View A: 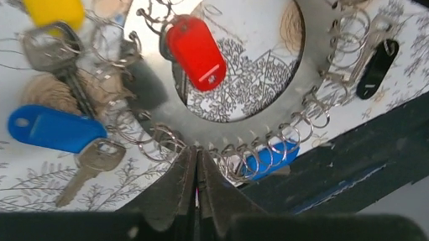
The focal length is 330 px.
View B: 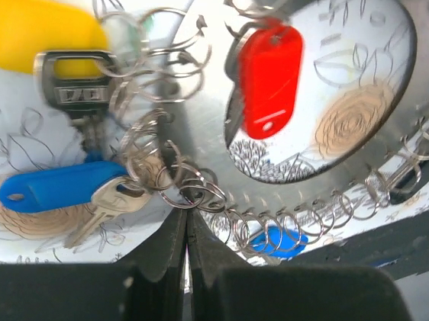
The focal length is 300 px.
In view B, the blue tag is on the left.
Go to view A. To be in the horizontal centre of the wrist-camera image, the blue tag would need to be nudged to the right.
